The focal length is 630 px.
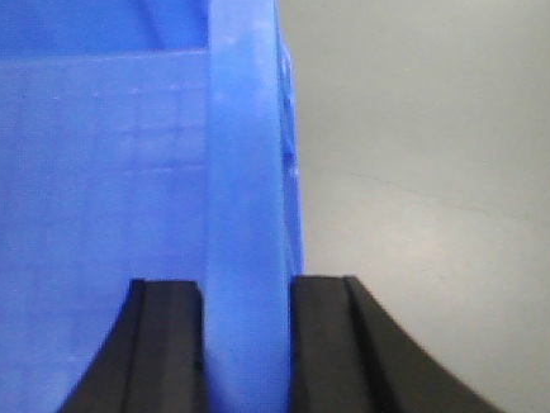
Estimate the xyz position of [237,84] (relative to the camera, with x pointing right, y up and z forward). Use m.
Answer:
(-0.007, 0.022, 0.109)

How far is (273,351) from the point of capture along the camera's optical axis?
104mm

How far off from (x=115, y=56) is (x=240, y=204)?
232 millimetres

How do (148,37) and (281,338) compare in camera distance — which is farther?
(148,37)

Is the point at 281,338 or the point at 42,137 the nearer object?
the point at 281,338

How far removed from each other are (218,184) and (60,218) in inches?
8.13

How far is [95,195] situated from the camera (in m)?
0.302

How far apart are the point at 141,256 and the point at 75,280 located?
0.106 feet

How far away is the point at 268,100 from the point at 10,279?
0.734 ft

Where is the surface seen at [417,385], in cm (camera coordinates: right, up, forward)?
(1.8, -2.3, 8.4)

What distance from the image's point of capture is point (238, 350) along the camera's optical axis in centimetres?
10.4

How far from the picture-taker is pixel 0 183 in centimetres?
29.7

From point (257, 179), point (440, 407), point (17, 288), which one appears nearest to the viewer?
point (440, 407)

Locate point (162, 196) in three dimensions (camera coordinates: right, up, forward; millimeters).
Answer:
(-59, 5, 326)

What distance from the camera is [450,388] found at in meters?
0.085

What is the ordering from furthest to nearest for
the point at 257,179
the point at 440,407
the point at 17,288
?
1. the point at 17,288
2. the point at 257,179
3. the point at 440,407

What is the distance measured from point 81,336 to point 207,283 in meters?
0.193

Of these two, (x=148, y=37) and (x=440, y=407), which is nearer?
(x=440, y=407)

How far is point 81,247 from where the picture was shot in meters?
0.290

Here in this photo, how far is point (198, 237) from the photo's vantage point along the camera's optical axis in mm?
361

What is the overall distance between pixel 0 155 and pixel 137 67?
0.080 meters

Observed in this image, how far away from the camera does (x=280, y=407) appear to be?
0.336ft

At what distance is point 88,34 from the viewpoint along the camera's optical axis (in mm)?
286
